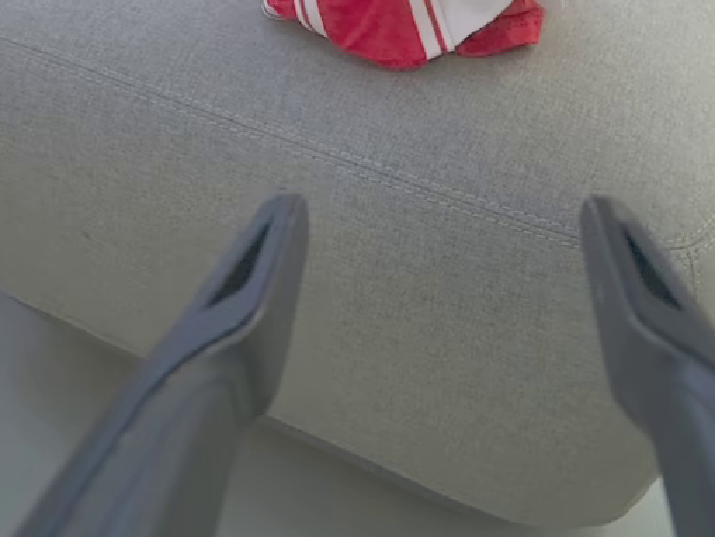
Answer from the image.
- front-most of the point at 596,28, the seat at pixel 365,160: The seat at pixel 365,160
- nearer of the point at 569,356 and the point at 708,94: The point at 569,356
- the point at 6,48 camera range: 41 cm
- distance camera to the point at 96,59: 39 cm
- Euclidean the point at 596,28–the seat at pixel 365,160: 19 cm
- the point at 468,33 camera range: 36 cm
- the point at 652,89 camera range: 38 cm
